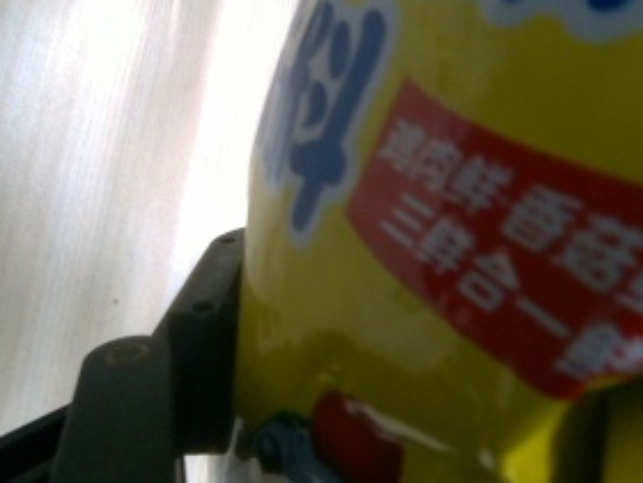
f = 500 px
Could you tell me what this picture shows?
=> It is a slightly blurry close-up of a shiny yellow package with Chinese text on a red band, next to black gripper parts over a pale, brightly lit surface.
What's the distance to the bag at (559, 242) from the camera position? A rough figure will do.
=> 48 millimetres.
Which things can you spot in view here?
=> I can see a yellow package with a red label, black gripper parts, and a pale surface behind them.
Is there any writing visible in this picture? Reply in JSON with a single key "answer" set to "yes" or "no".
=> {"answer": "yes"}
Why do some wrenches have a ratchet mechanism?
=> A ratchet lets you keep turning a fastener in one direction without having to lift and reset the wrench after each stroke.
